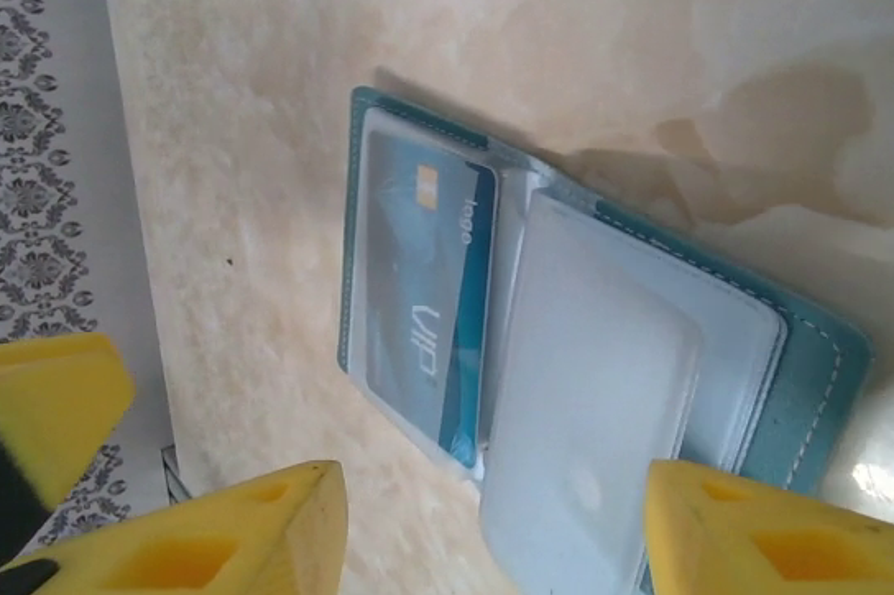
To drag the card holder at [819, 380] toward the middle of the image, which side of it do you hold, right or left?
Left.
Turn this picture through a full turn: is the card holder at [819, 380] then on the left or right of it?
Right.
